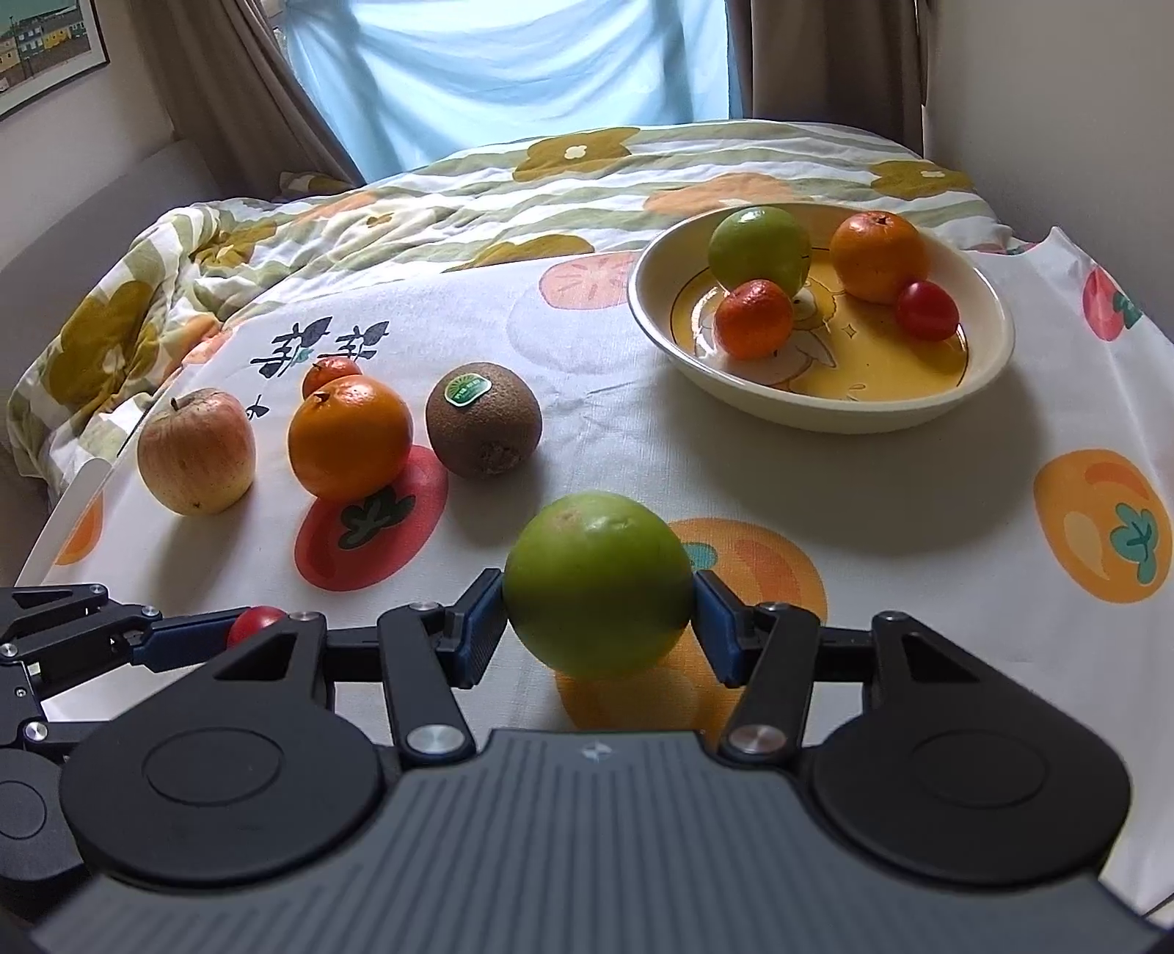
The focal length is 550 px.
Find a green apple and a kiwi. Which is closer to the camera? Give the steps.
Green apple: pixel (596, 574), depth ≈ 11.9 cm
Kiwi: pixel (483, 432), depth ≈ 21.6 cm
Comparison: 11.9 < 21.6
Closer: green apple
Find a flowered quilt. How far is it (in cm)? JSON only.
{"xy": [210, 266], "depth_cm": 96.5}
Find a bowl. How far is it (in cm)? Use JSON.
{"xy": [850, 372], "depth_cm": 23.8}
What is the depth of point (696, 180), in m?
0.891
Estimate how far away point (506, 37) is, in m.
1.223
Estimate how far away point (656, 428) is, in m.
0.243
